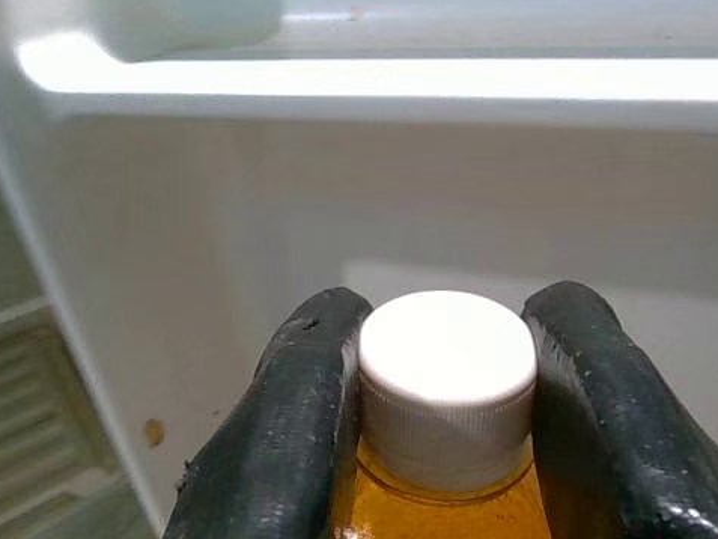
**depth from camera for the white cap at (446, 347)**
~8.3 cm

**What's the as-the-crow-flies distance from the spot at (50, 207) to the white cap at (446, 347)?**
~16.9 cm

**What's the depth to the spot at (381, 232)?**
~23.1 cm

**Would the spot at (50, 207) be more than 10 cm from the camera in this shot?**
yes

